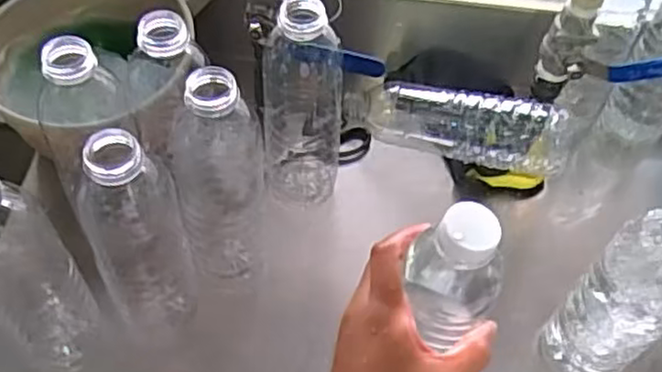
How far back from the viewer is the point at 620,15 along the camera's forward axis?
22.25 inches

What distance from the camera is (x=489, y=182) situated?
62.1 cm

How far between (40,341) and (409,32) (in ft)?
1.447

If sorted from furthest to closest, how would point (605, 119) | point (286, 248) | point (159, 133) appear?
point (605, 119) → point (286, 248) → point (159, 133)

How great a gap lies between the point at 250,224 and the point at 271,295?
6.3 centimetres

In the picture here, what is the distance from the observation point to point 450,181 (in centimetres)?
64.6

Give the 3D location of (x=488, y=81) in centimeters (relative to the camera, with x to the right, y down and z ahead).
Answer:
(15.8, -10.5, 69.0)

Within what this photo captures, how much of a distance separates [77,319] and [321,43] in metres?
0.284

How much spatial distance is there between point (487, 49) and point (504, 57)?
0.018 m

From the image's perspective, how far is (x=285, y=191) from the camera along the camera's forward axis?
61.1cm

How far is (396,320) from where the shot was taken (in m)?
0.397

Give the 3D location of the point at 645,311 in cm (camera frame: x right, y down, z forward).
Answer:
(19.9, 8.0, 44.0)

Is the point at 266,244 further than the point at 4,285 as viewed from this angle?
Yes

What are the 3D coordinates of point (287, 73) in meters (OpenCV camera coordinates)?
(-0.031, -0.080, 0.489)

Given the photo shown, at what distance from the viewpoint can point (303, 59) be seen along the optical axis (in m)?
0.482

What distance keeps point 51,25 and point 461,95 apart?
374 mm

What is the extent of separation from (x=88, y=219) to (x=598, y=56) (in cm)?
46.8

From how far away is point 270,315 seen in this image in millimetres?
567

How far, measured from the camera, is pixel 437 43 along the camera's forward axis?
2.289 ft

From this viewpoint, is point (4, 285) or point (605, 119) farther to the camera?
point (605, 119)

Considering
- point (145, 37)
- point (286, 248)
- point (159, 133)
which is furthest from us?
point (286, 248)

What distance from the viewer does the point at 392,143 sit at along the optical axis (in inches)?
25.89

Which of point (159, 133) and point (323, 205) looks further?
point (323, 205)
